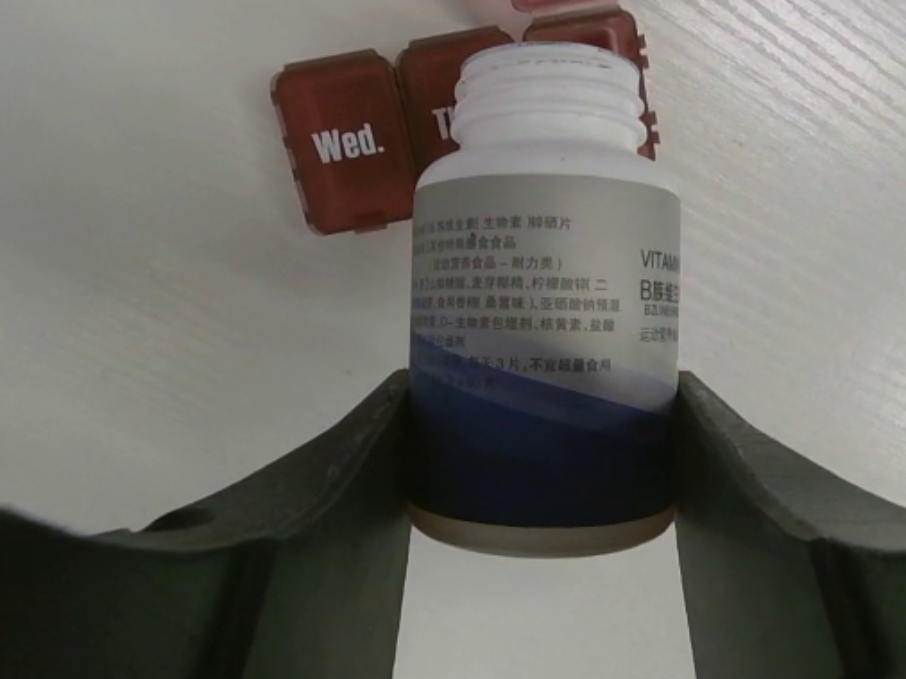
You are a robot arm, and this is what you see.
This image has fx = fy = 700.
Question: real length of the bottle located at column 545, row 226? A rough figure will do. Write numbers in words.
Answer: Eight centimetres.

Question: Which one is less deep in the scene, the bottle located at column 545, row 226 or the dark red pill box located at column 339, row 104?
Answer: The bottle.

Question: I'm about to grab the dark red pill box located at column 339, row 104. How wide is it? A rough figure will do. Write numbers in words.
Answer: Three centimetres.

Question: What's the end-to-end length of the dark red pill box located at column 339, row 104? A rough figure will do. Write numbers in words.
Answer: Four centimetres.

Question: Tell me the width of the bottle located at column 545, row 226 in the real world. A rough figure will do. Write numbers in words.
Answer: Five centimetres.

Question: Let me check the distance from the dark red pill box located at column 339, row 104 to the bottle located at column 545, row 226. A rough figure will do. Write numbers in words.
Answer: Eight centimetres.

